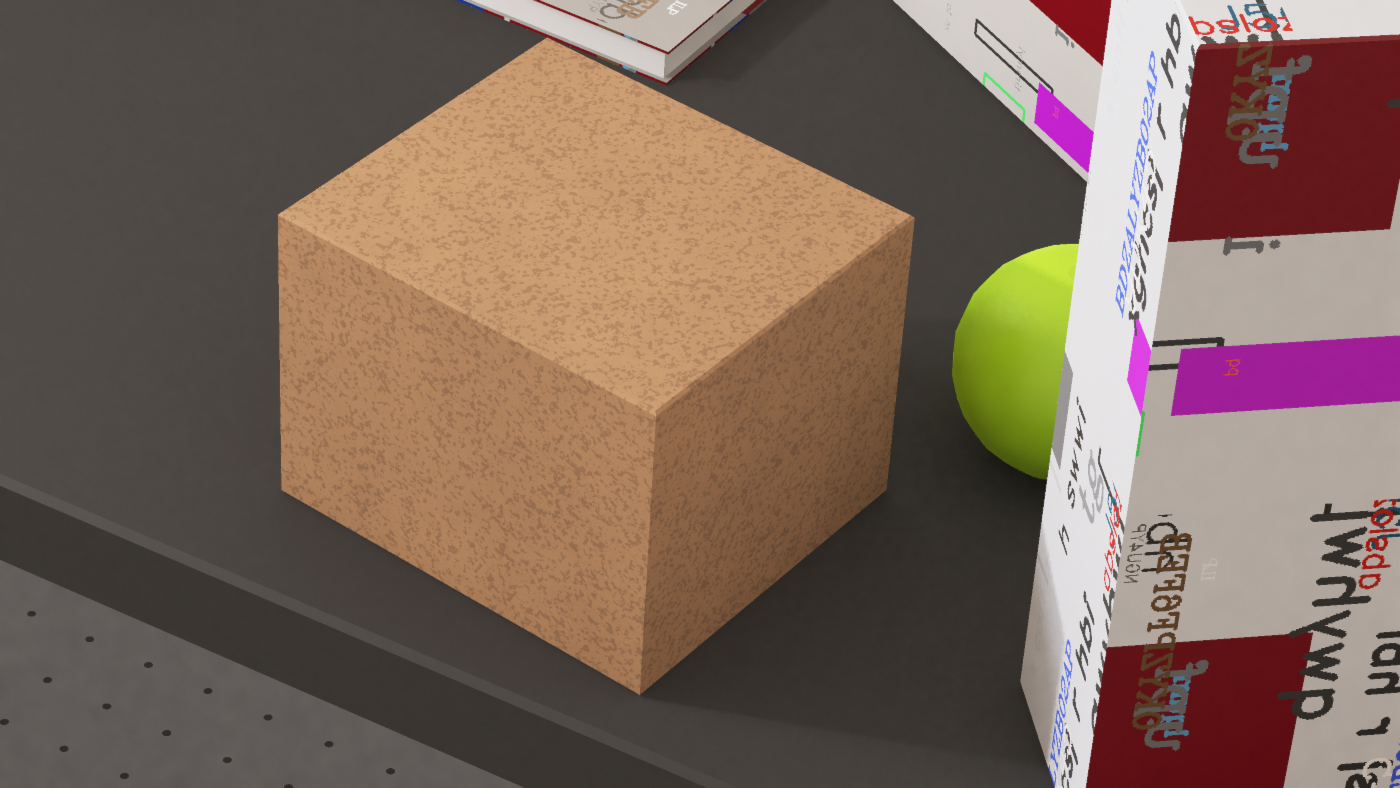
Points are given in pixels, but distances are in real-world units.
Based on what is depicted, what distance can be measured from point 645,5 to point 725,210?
0.220 metres

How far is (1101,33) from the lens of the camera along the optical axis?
118.4 cm

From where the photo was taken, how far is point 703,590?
1041 millimetres

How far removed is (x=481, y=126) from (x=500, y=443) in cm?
9.0

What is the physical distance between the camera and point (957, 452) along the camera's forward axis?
3.664ft

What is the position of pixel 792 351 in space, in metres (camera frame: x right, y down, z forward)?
(0.022, -0.010, 1.024)

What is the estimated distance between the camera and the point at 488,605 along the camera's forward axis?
1058 mm

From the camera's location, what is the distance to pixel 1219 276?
897 mm

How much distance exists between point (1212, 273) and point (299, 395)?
0.269 metres

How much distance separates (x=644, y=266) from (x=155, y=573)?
155 mm

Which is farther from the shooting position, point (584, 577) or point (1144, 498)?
point (584, 577)

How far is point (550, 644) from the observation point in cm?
105.0

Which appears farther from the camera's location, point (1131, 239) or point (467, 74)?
point (467, 74)

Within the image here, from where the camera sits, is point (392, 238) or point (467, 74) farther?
point (467, 74)

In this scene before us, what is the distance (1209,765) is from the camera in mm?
991

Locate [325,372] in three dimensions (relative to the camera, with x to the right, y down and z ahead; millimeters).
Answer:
(-93, -5, 1053)

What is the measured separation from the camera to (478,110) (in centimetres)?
107.2
